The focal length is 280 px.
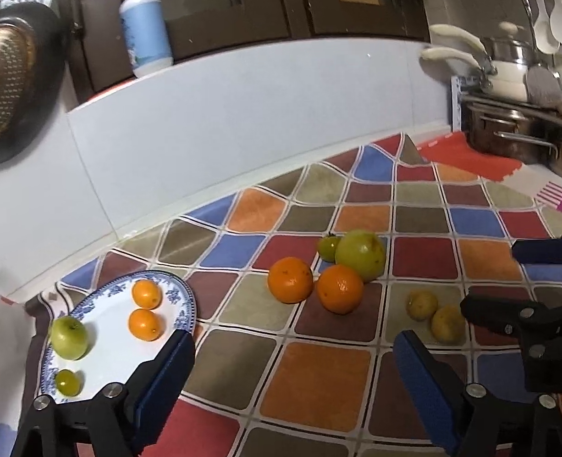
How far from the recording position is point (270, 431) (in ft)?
0.491

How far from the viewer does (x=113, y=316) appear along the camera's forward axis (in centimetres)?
28.0

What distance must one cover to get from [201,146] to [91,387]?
326mm

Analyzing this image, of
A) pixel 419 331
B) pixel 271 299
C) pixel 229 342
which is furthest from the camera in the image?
pixel 271 299

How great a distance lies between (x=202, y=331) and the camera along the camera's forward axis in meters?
0.242

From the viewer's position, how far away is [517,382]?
0.406 ft

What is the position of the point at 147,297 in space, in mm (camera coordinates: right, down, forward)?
(-144, 70, 272)

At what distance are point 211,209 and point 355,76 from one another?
0.327 meters

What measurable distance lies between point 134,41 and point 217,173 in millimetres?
235

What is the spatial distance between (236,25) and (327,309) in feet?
1.458

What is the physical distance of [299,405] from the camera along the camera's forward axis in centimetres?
16.3

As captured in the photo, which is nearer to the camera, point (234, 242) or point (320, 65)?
point (234, 242)

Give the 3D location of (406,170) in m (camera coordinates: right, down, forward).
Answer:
(0.218, -0.105, 0.455)

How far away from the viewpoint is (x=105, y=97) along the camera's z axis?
28.5 centimetres

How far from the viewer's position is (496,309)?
104 millimetres

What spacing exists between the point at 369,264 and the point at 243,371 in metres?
0.137

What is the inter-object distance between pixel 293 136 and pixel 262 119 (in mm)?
57

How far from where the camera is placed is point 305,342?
0.210 metres

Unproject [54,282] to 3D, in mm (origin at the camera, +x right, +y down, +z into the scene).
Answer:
(-334, 68, 311)

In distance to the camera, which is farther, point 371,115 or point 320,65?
point 371,115

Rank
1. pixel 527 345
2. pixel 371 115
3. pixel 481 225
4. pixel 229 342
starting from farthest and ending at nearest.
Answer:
pixel 371 115 → pixel 481 225 → pixel 229 342 → pixel 527 345

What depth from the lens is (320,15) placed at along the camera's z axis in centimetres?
41.3

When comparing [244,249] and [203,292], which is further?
[244,249]
